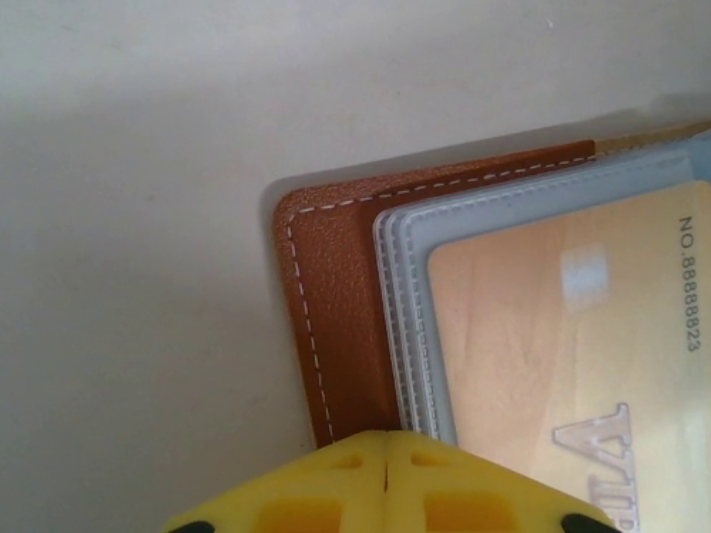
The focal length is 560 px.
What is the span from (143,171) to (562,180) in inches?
2.46

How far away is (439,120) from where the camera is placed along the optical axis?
0.09 m

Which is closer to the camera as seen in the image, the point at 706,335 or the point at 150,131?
the point at 150,131

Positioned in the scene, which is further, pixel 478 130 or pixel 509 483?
pixel 478 130

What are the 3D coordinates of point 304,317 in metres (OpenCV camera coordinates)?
(-0.008, 0.008, 0.087)

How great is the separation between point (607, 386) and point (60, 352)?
0.09m

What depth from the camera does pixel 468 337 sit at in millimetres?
86

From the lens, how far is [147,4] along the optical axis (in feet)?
0.24

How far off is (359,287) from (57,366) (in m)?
0.04

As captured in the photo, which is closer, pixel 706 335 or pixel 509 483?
pixel 509 483

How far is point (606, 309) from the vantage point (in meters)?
0.09

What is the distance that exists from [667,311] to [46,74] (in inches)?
3.98

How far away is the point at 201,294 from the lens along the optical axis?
82mm

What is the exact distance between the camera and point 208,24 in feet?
0.25

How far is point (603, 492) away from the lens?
9.8cm

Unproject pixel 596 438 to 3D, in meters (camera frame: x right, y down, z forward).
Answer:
(0.041, 0.030, 0.095)

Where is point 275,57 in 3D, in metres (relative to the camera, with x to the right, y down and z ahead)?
(-0.011, -0.030, 0.080)

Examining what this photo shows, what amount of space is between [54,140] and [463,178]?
0.196ft

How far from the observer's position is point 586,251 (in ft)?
0.29

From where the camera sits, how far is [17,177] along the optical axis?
0.07 m

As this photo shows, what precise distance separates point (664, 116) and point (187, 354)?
0.10 meters
